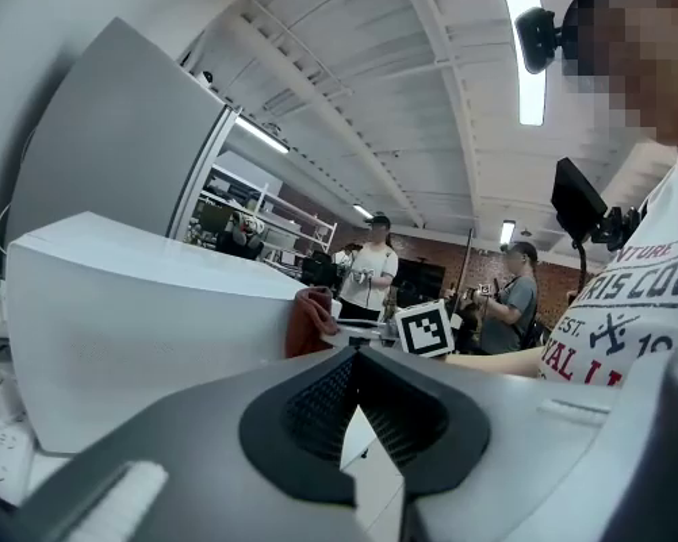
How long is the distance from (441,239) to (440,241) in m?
0.089

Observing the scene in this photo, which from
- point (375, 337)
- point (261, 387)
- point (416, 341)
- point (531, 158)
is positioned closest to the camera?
point (261, 387)

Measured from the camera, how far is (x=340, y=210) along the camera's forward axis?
4317mm

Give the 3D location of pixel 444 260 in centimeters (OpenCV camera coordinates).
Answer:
(224.3, -20.6, 401.4)

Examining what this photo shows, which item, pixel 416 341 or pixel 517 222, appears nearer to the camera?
pixel 416 341

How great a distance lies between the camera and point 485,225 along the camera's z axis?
3.528 meters

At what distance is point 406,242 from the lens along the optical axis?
4.462 metres

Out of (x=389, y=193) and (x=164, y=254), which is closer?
(x=164, y=254)

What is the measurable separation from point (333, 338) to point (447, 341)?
15.5cm

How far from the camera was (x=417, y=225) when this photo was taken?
4328 mm

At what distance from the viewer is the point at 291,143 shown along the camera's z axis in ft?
10.658

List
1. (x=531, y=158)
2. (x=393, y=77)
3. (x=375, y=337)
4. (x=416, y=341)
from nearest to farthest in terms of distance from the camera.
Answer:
(x=416, y=341)
(x=375, y=337)
(x=393, y=77)
(x=531, y=158)

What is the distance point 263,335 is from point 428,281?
428.7 cm

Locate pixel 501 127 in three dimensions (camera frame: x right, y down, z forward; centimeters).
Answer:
(165.3, -144.7, 142.2)

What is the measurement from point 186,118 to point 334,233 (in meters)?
4.053

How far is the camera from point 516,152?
5.282ft

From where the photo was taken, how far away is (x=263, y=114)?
2578mm

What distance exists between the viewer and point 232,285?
254 millimetres

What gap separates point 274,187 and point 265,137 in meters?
1.812

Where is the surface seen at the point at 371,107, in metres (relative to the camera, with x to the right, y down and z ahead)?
(0.354, -1.891, 1.915)

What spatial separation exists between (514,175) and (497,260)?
2.255 metres

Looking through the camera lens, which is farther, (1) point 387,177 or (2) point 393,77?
(1) point 387,177

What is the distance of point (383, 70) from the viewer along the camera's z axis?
137.4 centimetres
